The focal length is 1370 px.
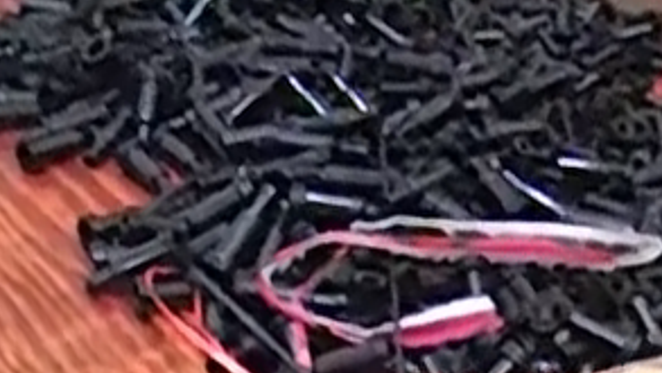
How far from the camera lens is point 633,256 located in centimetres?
80.1

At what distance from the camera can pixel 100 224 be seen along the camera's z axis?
899 mm

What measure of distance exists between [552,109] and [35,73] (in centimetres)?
41.9

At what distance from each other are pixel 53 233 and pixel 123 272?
0.105m

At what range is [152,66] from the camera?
112.7cm

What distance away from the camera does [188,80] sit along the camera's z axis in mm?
1102

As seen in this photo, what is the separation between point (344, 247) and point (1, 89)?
0.423m

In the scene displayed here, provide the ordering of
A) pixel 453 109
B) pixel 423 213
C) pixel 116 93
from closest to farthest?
pixel 423 213
pixel 453 109
pixel 116 93

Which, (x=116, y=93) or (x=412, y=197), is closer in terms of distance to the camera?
(x=412, y=197)

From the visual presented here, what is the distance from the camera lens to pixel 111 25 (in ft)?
3.963

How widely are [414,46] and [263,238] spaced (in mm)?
344

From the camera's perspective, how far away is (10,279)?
864 mm

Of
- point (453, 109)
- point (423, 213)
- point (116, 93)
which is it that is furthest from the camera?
point (116, 93)

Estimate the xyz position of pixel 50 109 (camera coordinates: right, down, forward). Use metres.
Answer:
(-0.225, -0.062, 1.098)

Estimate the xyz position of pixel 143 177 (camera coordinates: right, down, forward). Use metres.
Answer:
(-0.140, -0.007, 1.021)

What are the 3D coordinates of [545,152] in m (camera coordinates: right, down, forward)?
(0.144, -0.023, 0.924)

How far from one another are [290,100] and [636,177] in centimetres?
25.4

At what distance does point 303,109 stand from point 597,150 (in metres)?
0.226

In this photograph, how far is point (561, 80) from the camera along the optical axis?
1111mm

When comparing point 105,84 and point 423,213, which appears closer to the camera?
point 423,213

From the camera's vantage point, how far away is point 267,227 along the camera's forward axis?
33.63 inches

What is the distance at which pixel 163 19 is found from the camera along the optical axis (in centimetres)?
124.2
